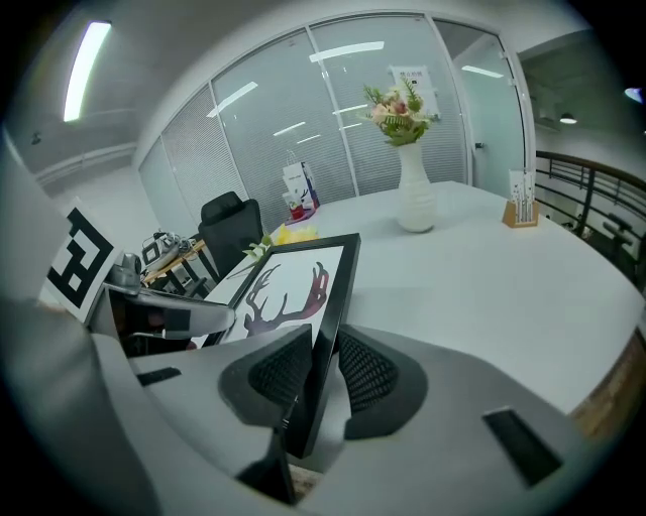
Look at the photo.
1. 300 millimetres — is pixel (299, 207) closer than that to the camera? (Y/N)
N
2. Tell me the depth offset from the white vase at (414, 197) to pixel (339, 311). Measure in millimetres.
-176 millimetres
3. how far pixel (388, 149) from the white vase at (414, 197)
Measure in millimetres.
1123 millimetres
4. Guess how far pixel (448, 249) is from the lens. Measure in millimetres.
252 millimetres
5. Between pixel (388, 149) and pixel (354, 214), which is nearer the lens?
pixel (354, 214)
